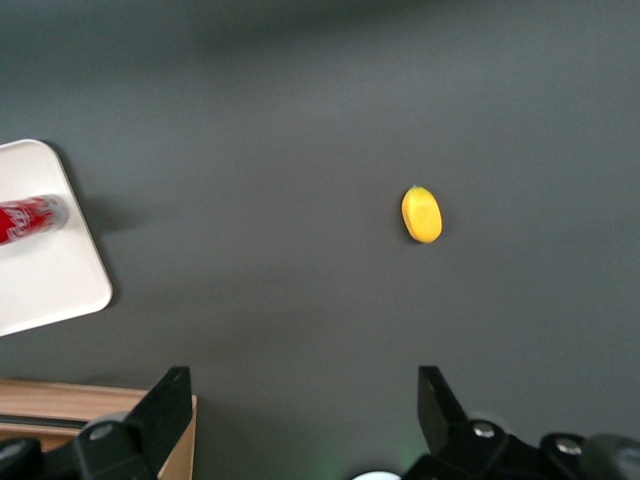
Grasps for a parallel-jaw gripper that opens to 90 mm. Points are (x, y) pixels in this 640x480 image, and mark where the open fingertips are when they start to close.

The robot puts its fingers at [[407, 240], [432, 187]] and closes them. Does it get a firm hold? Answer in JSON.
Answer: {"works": true}

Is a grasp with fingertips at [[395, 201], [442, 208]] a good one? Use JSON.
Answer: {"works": true}

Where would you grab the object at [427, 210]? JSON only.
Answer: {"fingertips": [[396, 220], [440, 207]]}

